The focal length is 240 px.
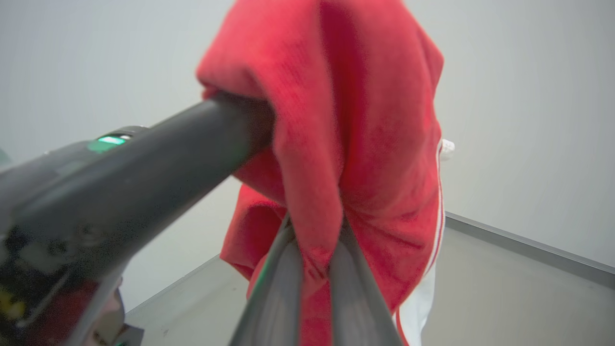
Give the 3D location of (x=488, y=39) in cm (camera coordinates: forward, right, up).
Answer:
(52.3, 41.5, 30.3)

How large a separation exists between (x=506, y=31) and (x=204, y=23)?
0.69 m

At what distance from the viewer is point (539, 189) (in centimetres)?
56.5

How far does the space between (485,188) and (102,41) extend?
3.251 feet

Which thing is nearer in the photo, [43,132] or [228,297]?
[43,132]

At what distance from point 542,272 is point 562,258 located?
66mm

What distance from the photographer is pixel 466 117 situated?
2.035ft

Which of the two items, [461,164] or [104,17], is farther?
[461,164]

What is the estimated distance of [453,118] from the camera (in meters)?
0.65

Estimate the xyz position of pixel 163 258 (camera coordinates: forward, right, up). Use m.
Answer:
(0.689, -0.423, -0.258)

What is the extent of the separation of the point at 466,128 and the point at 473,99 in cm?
7.9

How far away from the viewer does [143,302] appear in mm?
646

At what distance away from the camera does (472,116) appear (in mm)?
610

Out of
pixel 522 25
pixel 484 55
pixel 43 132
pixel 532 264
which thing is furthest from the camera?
pixel 532 264

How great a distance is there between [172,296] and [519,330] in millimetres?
910

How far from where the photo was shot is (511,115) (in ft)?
1.81

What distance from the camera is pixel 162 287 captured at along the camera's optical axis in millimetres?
681

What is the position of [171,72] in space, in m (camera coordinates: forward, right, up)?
(0.556, -0.323, 0.237)

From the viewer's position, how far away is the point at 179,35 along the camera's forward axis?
0.54 meters

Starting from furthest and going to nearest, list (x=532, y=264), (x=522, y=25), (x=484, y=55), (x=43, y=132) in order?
(x=532, y=264), (x=484, y=55), (x=522, y=25), (x=43, y=132)

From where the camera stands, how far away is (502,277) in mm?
630

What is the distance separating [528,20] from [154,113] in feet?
2.77
